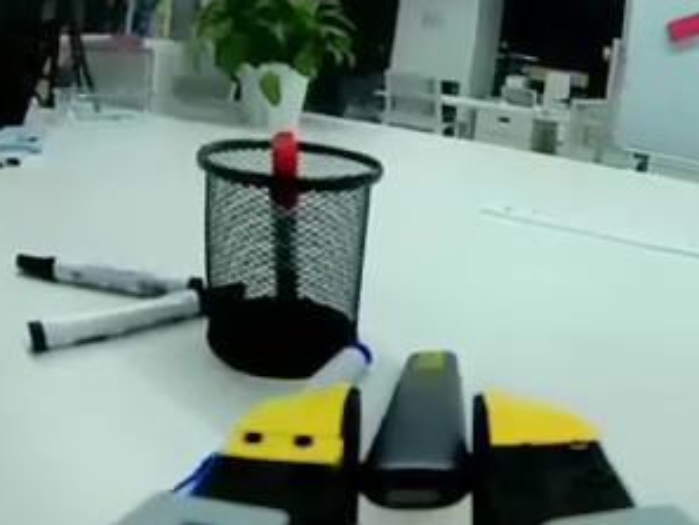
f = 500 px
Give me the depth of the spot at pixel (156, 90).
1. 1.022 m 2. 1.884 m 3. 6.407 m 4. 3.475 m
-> 1
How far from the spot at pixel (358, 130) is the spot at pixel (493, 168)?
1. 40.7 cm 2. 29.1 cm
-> 1
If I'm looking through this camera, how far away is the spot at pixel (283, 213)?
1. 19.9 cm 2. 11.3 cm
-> 1
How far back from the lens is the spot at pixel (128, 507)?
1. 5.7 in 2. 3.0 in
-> 1
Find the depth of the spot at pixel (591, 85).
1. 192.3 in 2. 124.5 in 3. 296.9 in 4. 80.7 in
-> 1
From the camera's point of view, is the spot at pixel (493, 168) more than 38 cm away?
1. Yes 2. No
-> 1
